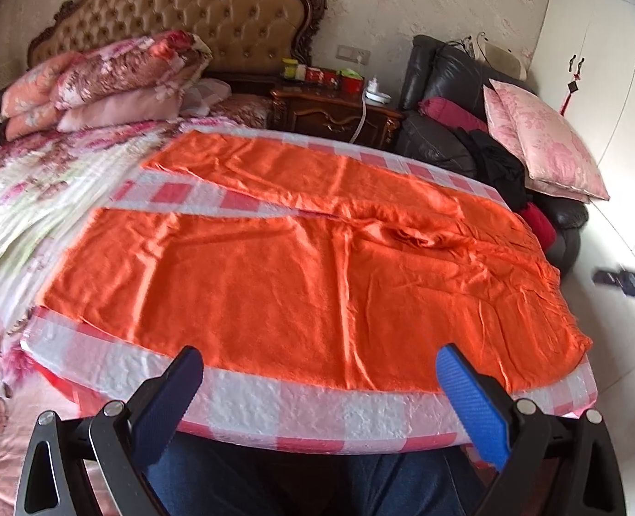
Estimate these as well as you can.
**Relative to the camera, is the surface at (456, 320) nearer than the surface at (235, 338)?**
no

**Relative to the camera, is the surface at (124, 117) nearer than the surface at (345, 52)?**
yes

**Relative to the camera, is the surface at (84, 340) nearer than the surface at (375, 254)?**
yes

